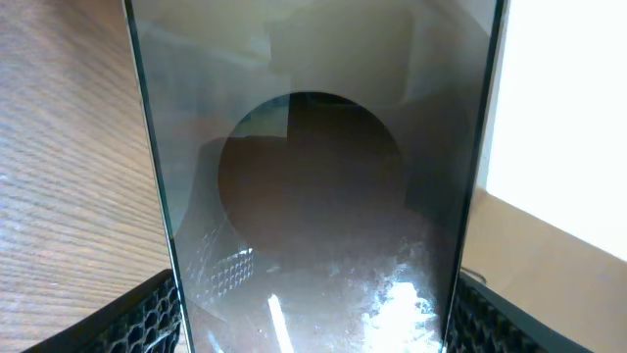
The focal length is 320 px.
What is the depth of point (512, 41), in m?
0.451
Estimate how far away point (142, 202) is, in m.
0.174
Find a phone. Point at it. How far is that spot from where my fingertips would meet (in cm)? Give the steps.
Where the fingertips would meet: at (312, 289), depth ≈ 9.5 cm
Phone: at (314, 98), depth ≈ 7.2 cm
Forward = object depth - fingertip depth = 7.2 - 9.5 = -2.3 cm
Right of the fingertips ≈ 0.1 cm
Down from the fingertips ≈ -5.1 cm
Distance = sqrt(forward^2 + right^2 + down^2) = sqrt((-2.3)^2 + 0.1^2 + (-5.1)^2) = 5.6 cm
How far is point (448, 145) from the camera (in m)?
0.074
